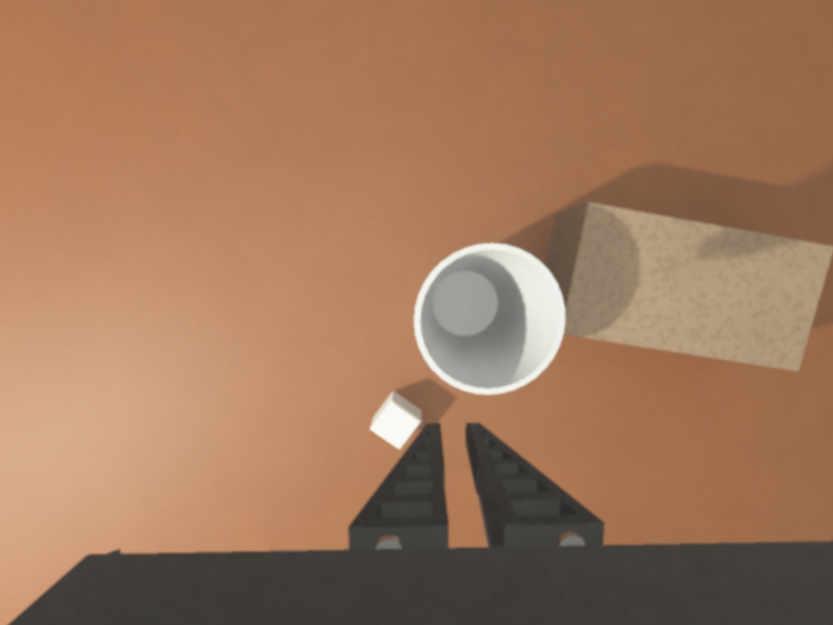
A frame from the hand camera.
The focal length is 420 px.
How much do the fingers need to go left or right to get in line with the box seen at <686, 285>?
16.1 cm right
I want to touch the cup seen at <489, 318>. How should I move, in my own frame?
4.2 cm right, 1.6 cm up, 18.5 cm forward
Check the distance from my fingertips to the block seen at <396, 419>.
approximately 17.0 cm
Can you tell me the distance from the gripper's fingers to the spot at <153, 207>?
approximately 29.7 cm
